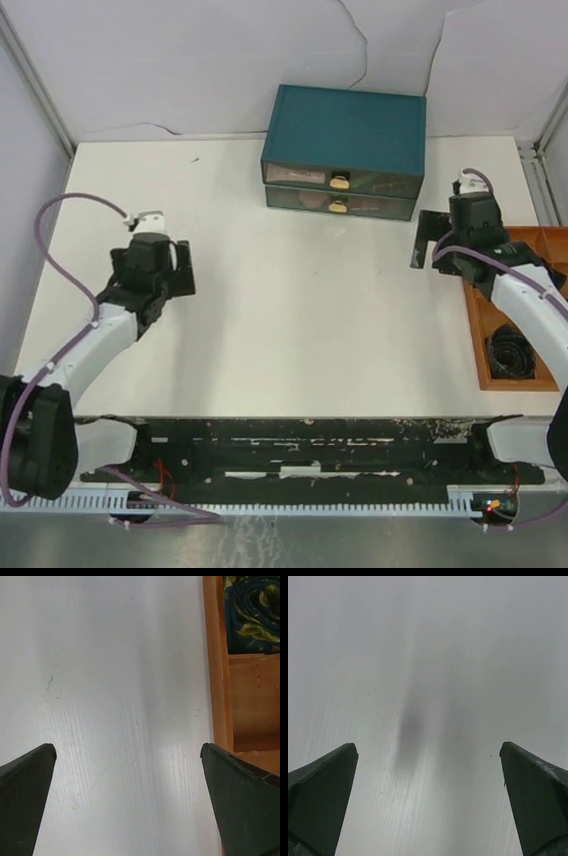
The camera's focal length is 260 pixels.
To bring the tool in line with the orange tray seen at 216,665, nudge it right.
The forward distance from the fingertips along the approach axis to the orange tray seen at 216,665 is eleven centimetres.
